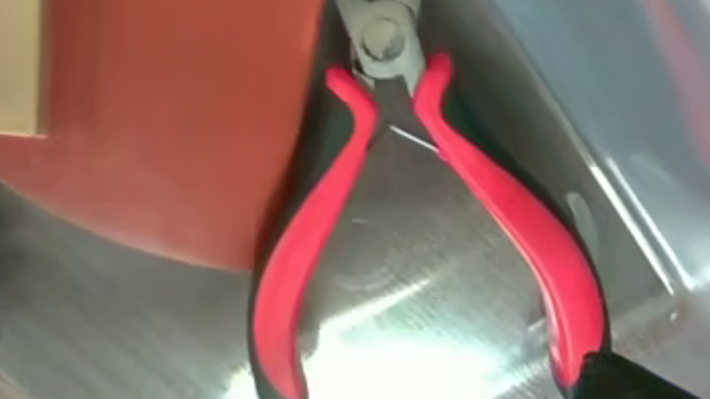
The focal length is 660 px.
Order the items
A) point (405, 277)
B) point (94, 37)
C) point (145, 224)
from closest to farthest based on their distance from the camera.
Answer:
point (94, 37) → point (145, 224) → point (405, 277)

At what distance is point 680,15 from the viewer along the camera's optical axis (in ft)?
0.456

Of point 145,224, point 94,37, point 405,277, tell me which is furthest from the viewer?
point 405,277

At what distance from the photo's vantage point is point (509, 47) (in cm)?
14.2

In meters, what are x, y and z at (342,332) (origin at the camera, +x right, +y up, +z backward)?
(-0.004, -0.033, -0.171)

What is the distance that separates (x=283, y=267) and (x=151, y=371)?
0.210 ft

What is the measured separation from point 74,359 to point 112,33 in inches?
3.98

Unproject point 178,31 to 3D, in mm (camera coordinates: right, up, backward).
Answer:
(-33, 32, -119)

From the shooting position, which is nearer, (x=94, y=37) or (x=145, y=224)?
(x=94, y=37)

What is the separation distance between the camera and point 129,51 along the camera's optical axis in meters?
0.119

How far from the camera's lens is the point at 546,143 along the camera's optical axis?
15.0 centimetres

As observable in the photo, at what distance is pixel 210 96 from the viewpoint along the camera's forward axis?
0.410 ft

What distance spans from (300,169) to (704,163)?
86 millimetres

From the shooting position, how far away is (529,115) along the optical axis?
5.81 inches

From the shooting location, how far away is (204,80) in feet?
0.405

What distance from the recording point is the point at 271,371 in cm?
15.0

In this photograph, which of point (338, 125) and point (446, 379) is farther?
point (446, 379)

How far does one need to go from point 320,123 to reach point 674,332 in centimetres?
9.8

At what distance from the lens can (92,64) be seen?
11.9 centimetres

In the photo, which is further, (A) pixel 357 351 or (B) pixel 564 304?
(A) pixel 357 351

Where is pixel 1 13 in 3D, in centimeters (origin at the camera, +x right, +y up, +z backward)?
(-6.4, 3.4, -10.9)

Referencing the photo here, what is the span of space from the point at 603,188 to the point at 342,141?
61mm

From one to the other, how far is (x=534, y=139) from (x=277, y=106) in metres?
0.058
